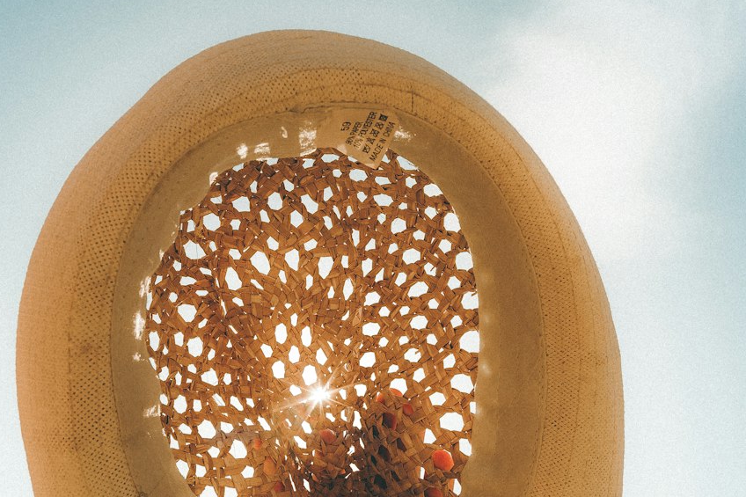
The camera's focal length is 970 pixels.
Edge to edge, the white fabric label at (x=359, y=134) spans 2.0 centimetres.
